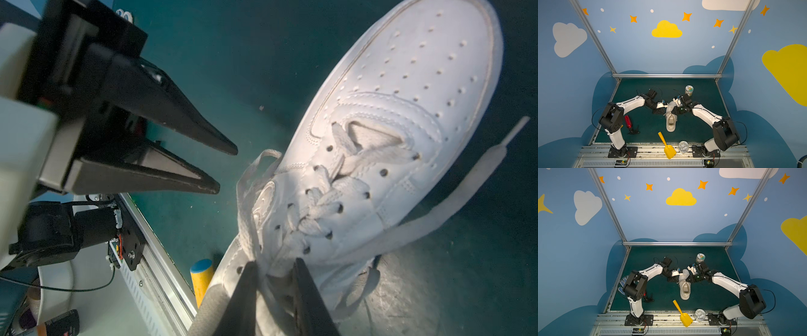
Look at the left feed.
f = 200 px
### The shoe seen at <388, 113> is how far from the camera?
around 96 mm

### What's the depth of the surface at <394, 306> in this frame?
around 161 mm

### what is distance of the surface at <249, 60> to the camera
around 228 mm

### How far from the camera would you say the surface at <335, 97> is?
around 117 mm

### What's the spatial distance between the surface at <168, 280> and the shoe seen at <388, 113>?
around 377 mm

